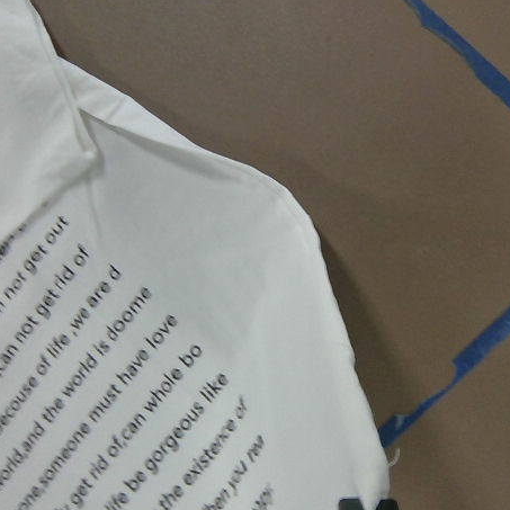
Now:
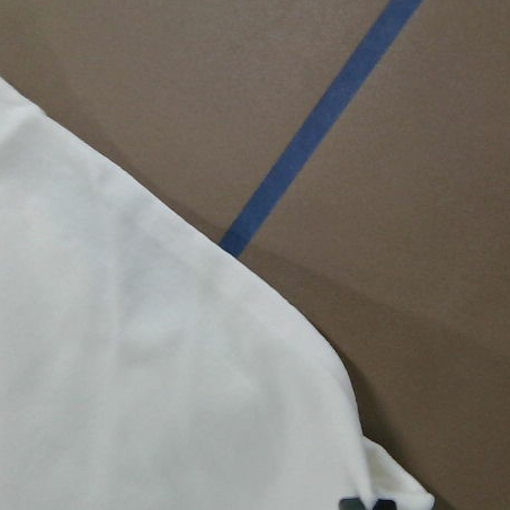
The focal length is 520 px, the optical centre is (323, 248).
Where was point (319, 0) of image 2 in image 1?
out of view
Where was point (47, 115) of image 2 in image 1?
out of view
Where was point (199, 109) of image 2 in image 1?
out of view
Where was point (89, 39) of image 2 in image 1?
out of view
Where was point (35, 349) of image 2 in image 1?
out of view
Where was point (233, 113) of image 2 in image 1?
out of view
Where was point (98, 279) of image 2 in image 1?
out of view
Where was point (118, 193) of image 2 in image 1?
out of view
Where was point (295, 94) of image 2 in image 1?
out of view
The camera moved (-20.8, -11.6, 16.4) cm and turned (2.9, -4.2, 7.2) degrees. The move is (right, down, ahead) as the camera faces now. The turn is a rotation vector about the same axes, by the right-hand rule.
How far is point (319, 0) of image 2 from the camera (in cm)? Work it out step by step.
Match in image 1: out of view, so can't triangulate
Depth by eye ≈ 19.6 cm
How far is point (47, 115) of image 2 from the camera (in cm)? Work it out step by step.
Match in image 1: out of view, so can't triangulate
Depth by eye ≈ 22.6 cm
